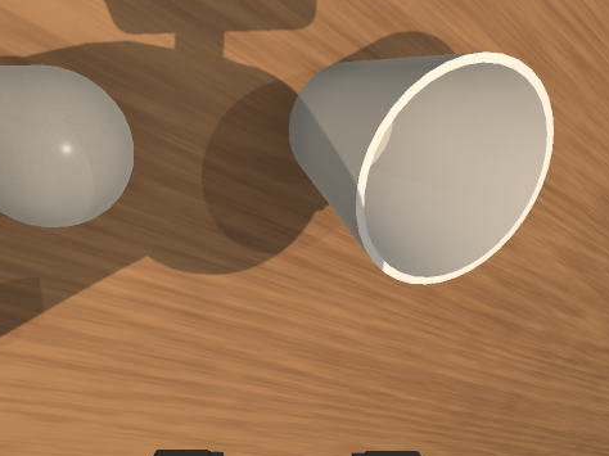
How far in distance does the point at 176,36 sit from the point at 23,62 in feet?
0.18

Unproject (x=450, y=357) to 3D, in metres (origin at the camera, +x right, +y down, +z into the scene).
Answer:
(0.105, 0.094, 0.355)

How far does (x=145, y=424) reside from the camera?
265 mm

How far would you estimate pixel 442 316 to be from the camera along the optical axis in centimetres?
33.2

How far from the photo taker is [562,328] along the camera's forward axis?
400 mm

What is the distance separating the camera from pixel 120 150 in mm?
161

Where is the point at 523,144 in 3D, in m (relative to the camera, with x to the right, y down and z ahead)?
(0.083, -0.031, 0.191)

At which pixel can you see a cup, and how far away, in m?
(428, 157), 0.232 m

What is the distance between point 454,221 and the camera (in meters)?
0.21

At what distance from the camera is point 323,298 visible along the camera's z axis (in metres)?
0.28

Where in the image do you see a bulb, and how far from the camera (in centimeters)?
(12, 131), 14.1 centimeters

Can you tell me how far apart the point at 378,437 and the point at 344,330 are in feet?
0.37

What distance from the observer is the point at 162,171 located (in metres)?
0.21

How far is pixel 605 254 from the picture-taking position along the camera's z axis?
38.2 cm

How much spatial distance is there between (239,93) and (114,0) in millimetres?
58

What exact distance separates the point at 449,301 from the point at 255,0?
22.1 centimetres
